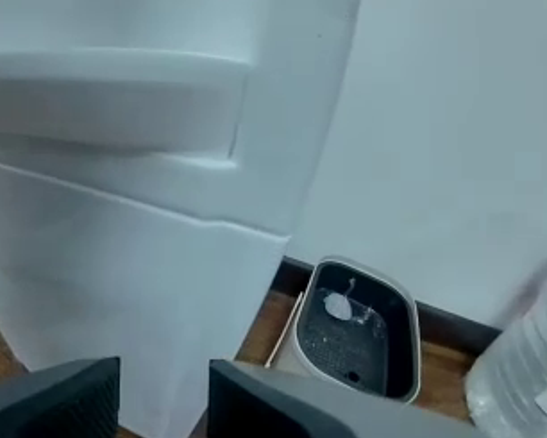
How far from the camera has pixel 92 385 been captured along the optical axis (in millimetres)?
58

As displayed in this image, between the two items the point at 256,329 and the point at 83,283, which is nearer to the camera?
the point at 83,283

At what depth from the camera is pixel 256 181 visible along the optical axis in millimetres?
110

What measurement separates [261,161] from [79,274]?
116 millimetres

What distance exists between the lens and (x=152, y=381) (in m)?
0.16

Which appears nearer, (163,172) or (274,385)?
(274,385)

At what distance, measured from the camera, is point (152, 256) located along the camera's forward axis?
109 mm

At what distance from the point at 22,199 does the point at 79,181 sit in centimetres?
4.3

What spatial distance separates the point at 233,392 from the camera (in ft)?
0.24

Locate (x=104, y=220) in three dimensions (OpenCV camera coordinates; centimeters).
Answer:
(-7.3, 0.0, 10.1)

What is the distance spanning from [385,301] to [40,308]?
47.8cm

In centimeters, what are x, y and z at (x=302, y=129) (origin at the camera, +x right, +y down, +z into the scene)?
(1.0, -2.8, 8.5)

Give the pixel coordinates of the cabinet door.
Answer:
(120, 281)

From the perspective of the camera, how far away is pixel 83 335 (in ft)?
0.49

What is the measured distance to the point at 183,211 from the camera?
10.3 cm

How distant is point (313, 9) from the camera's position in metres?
0.07

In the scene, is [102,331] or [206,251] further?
[102,331]

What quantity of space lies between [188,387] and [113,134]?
6.62 inches

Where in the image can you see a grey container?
(356, 319)
